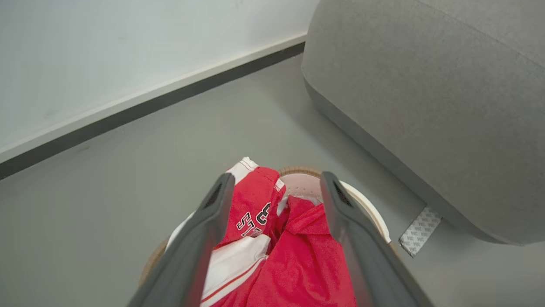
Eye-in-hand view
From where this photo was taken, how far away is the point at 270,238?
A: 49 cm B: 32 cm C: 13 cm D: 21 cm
B
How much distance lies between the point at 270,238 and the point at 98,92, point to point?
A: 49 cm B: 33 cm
A
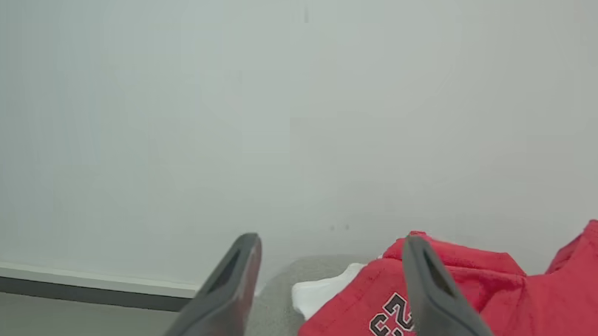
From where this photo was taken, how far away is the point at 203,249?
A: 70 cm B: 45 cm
A
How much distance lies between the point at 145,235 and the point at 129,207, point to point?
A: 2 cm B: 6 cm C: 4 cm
B
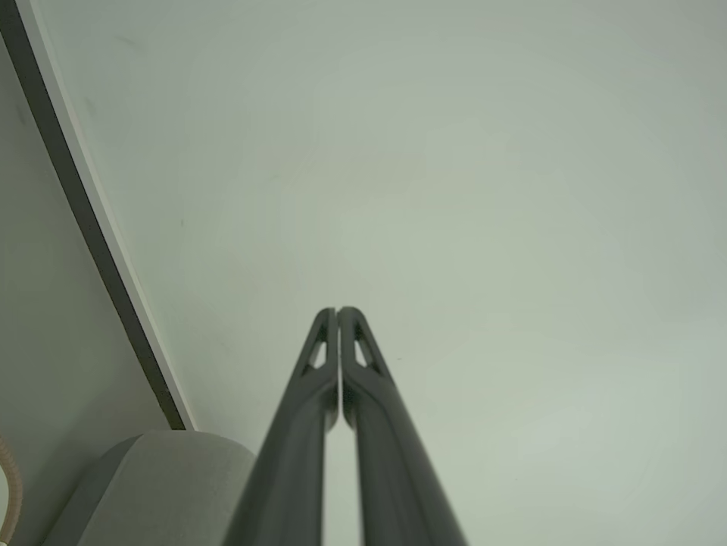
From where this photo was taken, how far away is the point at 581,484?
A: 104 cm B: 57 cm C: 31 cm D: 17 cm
A
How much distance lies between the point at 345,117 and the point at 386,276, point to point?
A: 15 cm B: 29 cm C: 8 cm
B
